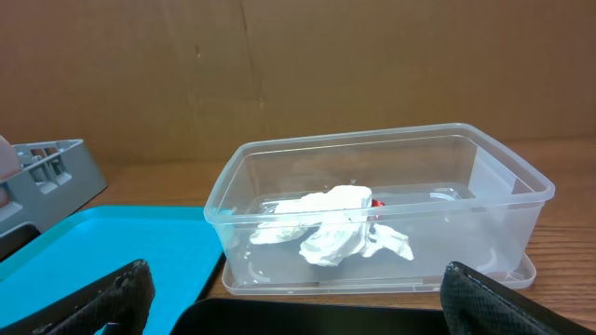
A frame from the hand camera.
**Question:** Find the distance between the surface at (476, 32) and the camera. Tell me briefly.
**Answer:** From the lens, the surface at (476, 32) is about 502 mm away.

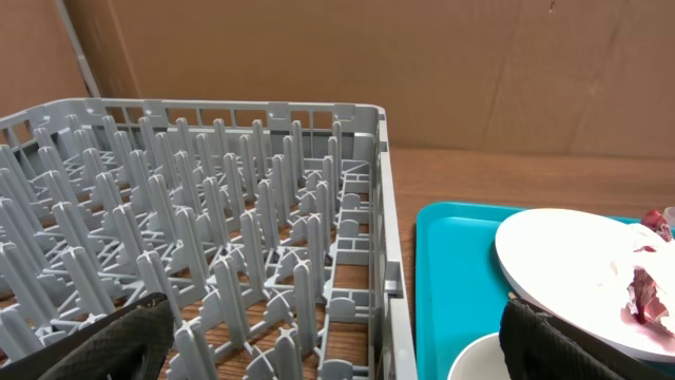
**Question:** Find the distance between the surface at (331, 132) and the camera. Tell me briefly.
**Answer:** From the lens, the surface at (331, 132) is about 491 mm away.

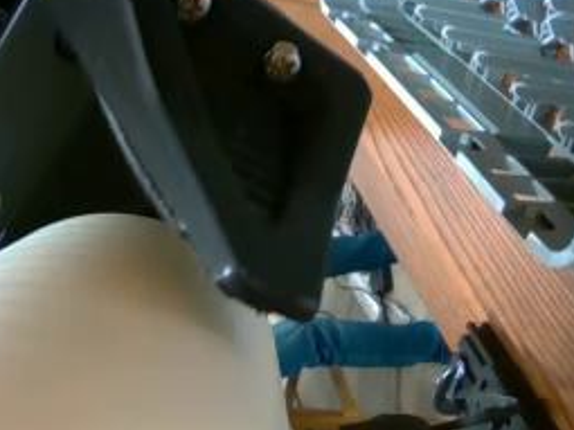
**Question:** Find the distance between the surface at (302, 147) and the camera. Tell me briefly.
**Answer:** From the lens, the surface at (302, 147) is about 125 mm away.

